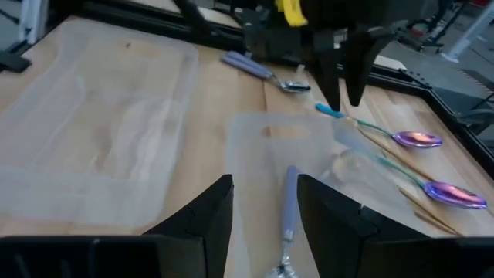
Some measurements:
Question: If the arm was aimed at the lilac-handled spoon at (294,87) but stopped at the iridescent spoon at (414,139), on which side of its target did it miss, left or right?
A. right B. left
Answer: A. right

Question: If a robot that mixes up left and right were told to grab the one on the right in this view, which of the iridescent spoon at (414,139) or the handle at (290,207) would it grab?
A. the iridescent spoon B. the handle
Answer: B. the handle

